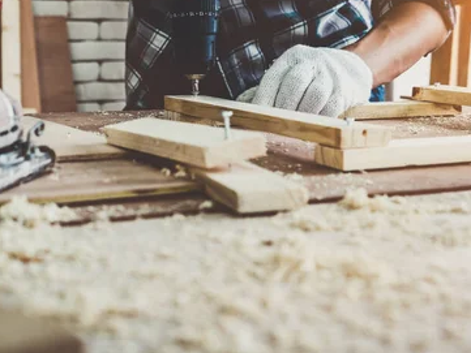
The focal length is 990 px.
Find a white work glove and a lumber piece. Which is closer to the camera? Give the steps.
White work glove: at (313, 81), depth ≈ 103.9 cm
Lumber piece: at (282, 123), depth ≈ 90.6 cm
Compare the depths: 90.6 < 103.9
Closer to the camera: lumber piece
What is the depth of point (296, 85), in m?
1.033
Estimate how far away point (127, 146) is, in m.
0.853
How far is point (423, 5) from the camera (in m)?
1.334
